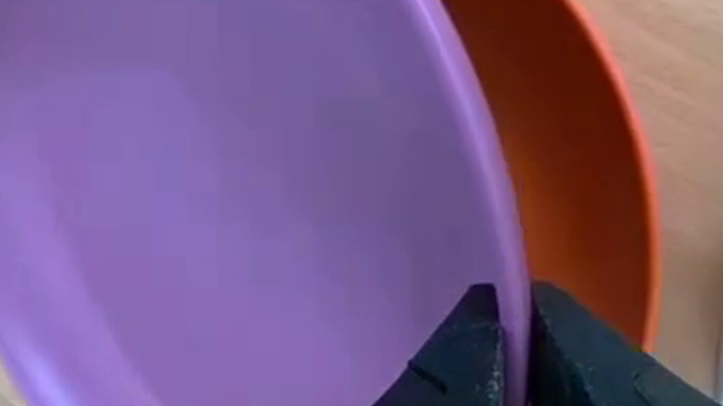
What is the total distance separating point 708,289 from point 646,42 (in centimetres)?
6.7

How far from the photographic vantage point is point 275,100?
5.53 inches

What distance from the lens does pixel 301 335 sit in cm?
15.1

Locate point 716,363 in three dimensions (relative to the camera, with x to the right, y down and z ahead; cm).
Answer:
(9.4, 4.3, 15.9)

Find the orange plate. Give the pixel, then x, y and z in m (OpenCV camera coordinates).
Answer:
(570, 184), at (0.057, -0.005, 0.169)

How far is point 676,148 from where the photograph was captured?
0.159 meters

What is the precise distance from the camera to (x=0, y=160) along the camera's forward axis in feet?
0.665

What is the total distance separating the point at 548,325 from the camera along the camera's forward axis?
8.5 centimetres

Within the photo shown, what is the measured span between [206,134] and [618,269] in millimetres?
108

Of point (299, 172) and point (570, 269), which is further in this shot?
point (570, 269)

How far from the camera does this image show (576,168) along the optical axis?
0.549ft

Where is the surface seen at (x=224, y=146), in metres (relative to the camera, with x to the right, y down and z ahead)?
(-0.031, -0.013, 0.156)

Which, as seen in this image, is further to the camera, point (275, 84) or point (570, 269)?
point (570, 269)

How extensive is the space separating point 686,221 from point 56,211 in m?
0.177

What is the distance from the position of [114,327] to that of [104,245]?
23mm

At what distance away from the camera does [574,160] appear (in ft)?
0.549

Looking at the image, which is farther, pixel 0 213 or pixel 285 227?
pixel 0 213

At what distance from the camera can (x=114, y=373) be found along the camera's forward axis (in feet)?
0.629
